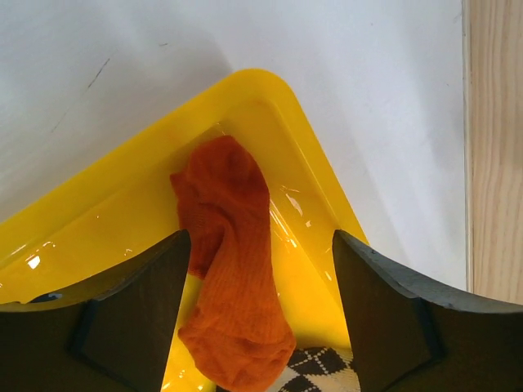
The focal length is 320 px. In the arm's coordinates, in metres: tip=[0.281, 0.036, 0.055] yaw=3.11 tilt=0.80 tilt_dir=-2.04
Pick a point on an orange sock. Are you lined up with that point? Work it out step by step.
Orange sock: pixel (233, 286)
Spot straight below the gripper: (249, 230)
Offset right in the image ≈ -0.009 m
Offset up in the image ≈ -0.030 m
Image right, in the arm's axes = (cos(yaw), sin(yaw)) = (cos(3.11), sin(3.11)) = (-1.000, 0.032)
Image up, in the arm's axes = (-sin(yaw), cos(yaw)) = (-0.032, -1.000)
Move = offset right * image right + offset up * image up = -0.009 * (-1.000, 0.032) + (-0.030) * (-0.032, -1.000) = (0.010, 0.030) m
New position = tip + move = (0.281, 0.036) + (0.010, 0.030) = (0.291, 0.066) m
Distance to move = sqrt(0.010^2 + 0.030^2) = 0.032 m
Lined up (within 0.02 m)? 0.032 >= 0.02, so no
